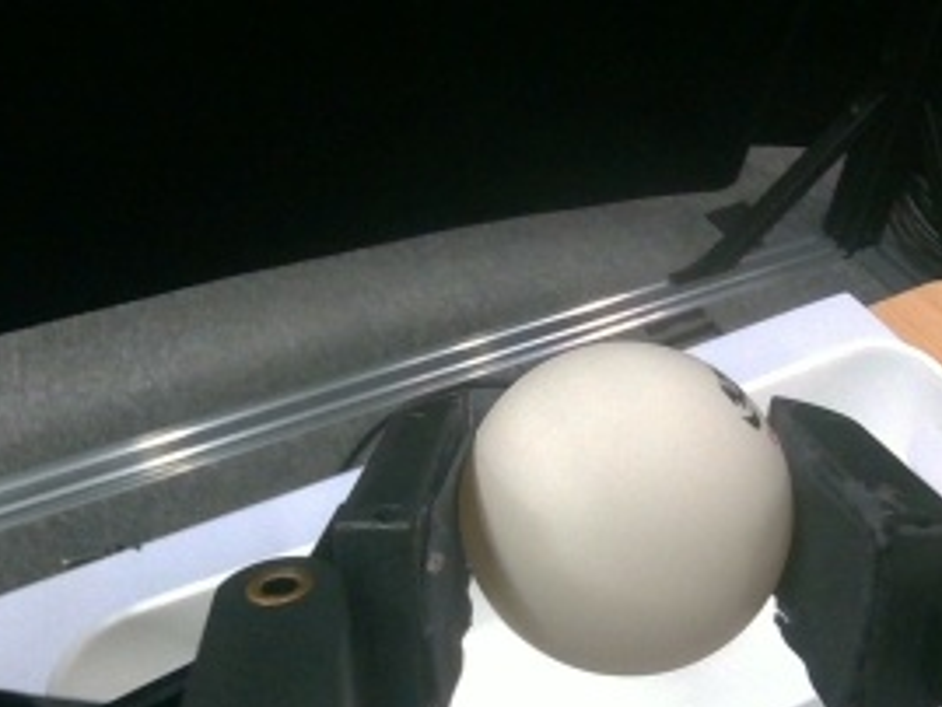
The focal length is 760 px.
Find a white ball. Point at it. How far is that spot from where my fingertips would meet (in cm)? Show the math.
Where the fingertips would meet: pixel (601, 463), depth ≈ 11.2 cm
White ball: pixel (625, 505), depth ≈ 8.2 cm
Forward = object depth - fingertip depth = 8.2 - 11.2 = -3.0 cm
Right of the fingertips ≈ 0.0 cm
Down from the fingertips ≈ 0.3 cm
Total distance = √(forward² + right² + down²) = √((-3.0)² + 0.0² + 0.3²) = 3.0 cm
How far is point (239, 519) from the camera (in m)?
0.324
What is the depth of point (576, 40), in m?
1.070
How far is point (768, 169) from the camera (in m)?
1.576
